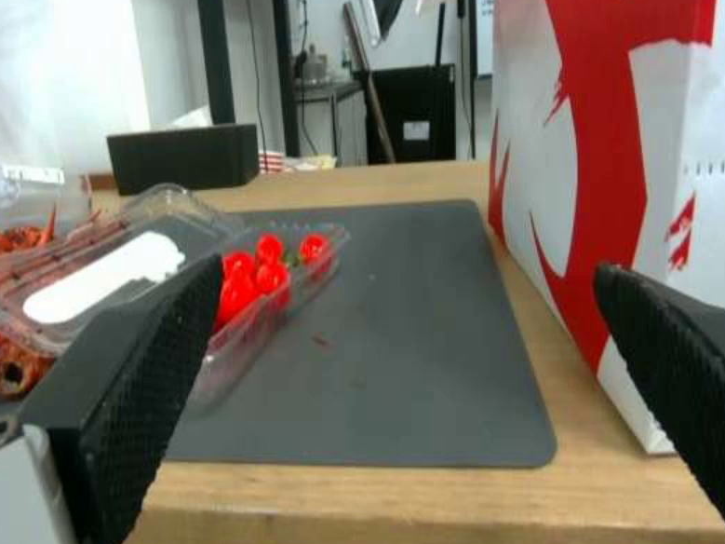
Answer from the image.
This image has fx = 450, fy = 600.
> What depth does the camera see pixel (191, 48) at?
Its depth is about 101.5 cm.
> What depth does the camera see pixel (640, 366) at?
Its depth is about 10.4 cm.
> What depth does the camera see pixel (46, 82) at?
Its depth is about 84.9 cm.
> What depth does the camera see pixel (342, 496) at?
Its depth is about 20.6 cm.
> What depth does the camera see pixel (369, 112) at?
Its depth is about 276.1 cm.
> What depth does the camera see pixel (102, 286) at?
Its depth is about 34.5 cm.
